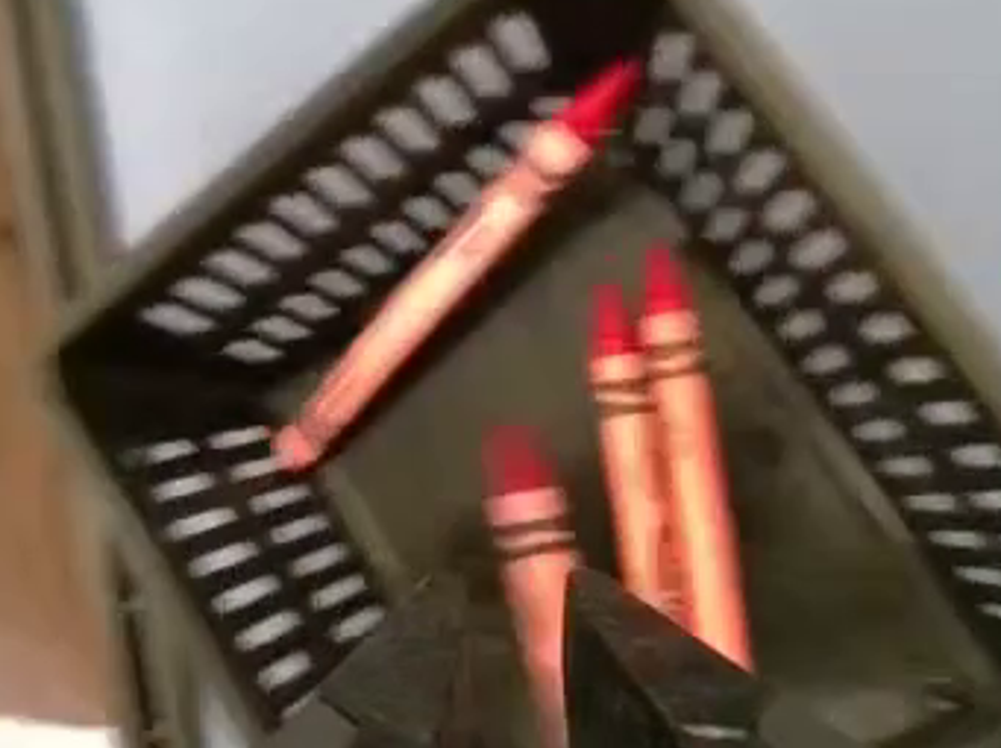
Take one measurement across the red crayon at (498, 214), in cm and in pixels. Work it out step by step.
Physical size ~ 9.1 cm
Endpoints: (282, 459), (632, 64)
Size in the image = sqrt((632 - 282)**2 + (459 - 64)**2) = 528 px
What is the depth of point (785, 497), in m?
0.17
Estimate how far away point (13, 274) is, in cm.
21.3
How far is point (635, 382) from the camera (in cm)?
16.0
